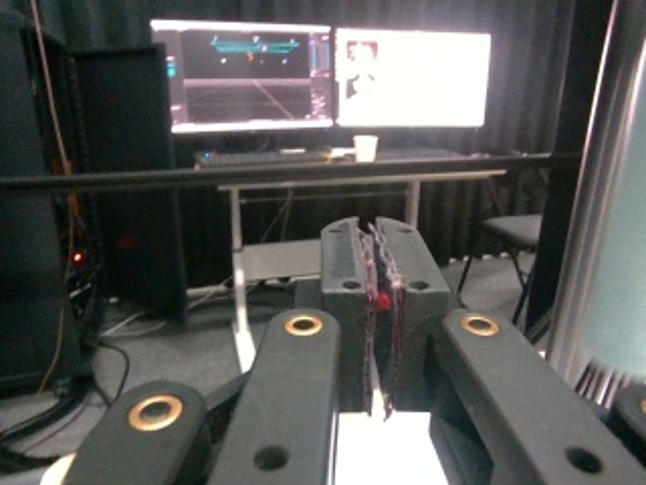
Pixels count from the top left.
Given pixel x=487, y=237 and pixel x=608, y=61, return the one farther from the camera. Tell me briefly.

Pixel x=487, y=237 is farther.

Given pixel x=509, y=338 and pixel x=572, y=126, return the one closer to the camera. Tell me briefly.

The nearer one is pixel x=509, y=338.

What is the depth value of pixel x=61, y=118? Tell me briefly.

Roughly 5.2 feet.

I want to know how far pixel x=134, y=296 is from the camera. Tell me briefly.

Roughly 6.3 feet from the viewpoint.

